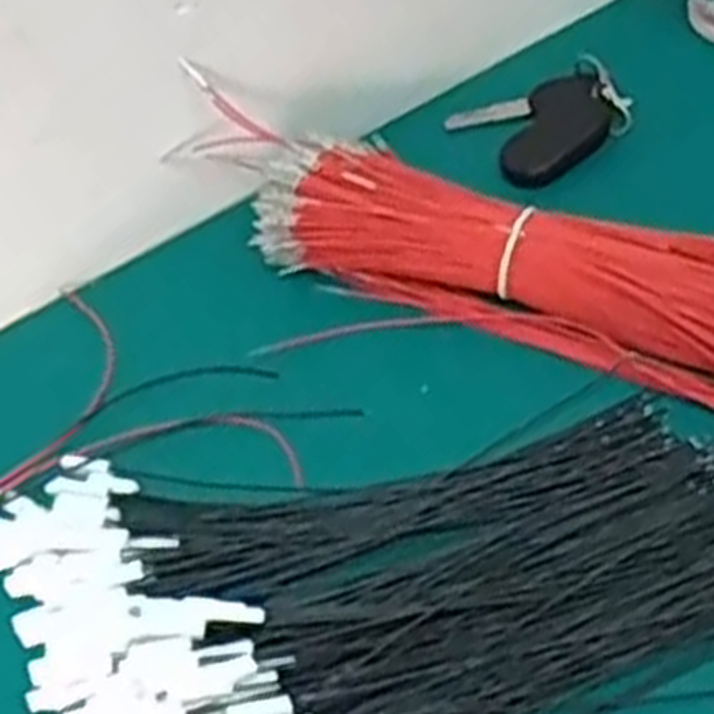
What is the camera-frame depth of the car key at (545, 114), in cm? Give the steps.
Opposite edges: (448, 133), (603, 64)
Physical span across the line of sight ≈ 8.0 cm
Span in pixels = √((603 − 448)² + (133 − 64)²) = 170 px
Focal length ≈ 1300 px
Distance = focal length × physical span / span in pixels = 1300 × 8.0 / 170 = 61.2 cm
